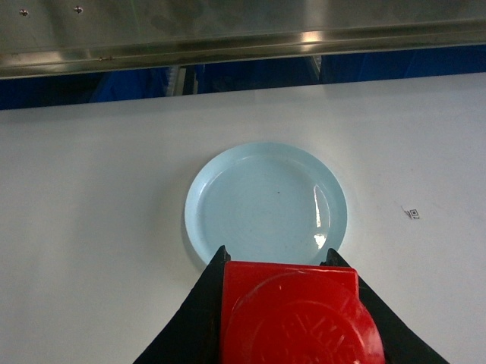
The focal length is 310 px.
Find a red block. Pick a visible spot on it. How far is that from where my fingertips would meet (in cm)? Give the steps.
Where the fingertips would meet: at (276, 256), depth ≈ 10.1 cm
Red block: at (296, 315), depth ≈ 6.3 cm
Forward = object depth - fingertip depth = 6.3 - 10.1 = -3.8 cm
Right of the fingertips ≈ 0.1 cm
Down from the fingertips ≈ 0.4 cm
Distance = sqrt(forward^2 + right^2 + down^2) = sqrt((-3.8)^2 + 0.1^2 + 0.4^2) = 3.8 cm
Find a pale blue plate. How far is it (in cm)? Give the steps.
Pixel: (266, 201)
Edge pixels: (185, 203), (345, 203)
Apparent span = 345 - 185 = 160 px
True span ≈ 18.5 cm
Distance from the camera = focal length * true span / apparent span = 310 * 18.5 / 160 = 35.8 cm
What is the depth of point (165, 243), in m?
0.343
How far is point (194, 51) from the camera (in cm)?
37.3
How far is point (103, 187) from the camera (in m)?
0.385
